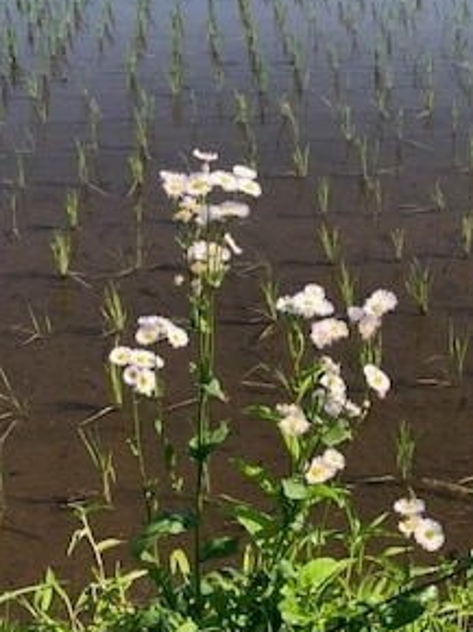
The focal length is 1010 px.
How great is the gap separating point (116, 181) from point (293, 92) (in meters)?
1.49

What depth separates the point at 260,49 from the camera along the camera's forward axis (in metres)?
6.59

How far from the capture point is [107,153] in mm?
5203

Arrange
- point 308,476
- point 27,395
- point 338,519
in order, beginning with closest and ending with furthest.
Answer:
point 308,476 → point 338,519 → point 27,395

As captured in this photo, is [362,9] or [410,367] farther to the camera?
[362,9]

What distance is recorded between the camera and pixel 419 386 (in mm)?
3391

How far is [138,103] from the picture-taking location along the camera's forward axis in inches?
229

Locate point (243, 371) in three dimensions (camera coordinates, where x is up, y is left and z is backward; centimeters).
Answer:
(-18, -3, -349)

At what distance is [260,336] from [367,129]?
206 cm

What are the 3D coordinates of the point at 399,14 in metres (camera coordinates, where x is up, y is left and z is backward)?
(2.19, -1.18, -7.08)

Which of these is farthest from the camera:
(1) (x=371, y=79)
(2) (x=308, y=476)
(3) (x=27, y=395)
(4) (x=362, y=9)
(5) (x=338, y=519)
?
(4) (x=362, y=9)

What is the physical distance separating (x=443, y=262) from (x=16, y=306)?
1686 mm

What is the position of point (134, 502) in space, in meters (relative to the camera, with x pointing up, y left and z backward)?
(-0.53, 0.29, -2.99)

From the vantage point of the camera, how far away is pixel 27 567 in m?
2.79

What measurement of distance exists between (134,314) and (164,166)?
4.62 feet

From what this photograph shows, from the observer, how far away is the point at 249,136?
5.28m

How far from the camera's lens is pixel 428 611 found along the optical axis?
6.48ft

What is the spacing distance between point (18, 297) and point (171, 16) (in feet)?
13.2

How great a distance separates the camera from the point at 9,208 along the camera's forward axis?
4661 millimetres

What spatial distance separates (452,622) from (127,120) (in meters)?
3.94

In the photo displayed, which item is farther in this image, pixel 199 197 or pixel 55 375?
pixel 55 375

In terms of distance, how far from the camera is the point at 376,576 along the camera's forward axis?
2545 mm
